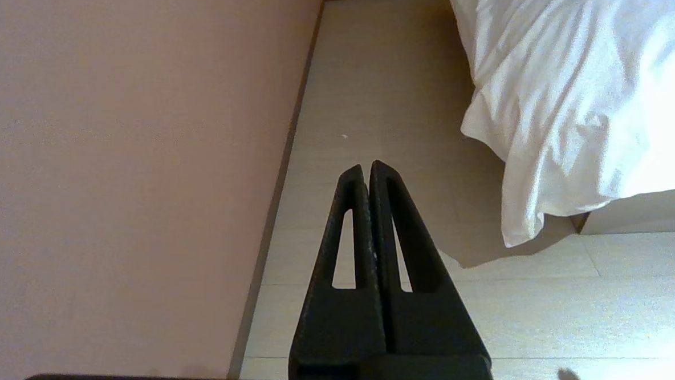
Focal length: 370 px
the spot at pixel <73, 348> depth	0.419 meters
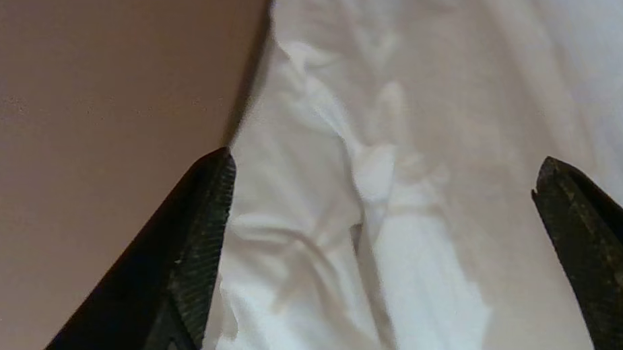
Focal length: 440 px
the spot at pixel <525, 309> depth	0.280 meters
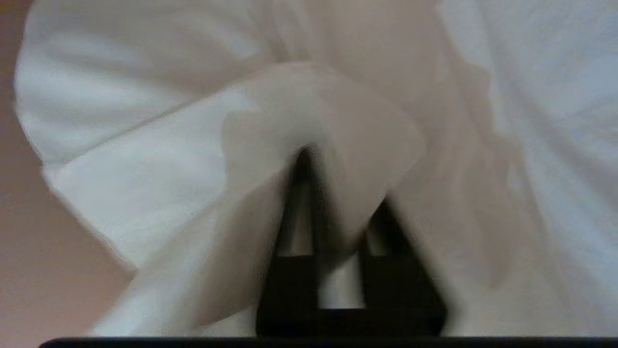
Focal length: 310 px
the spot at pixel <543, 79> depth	0.157 meters
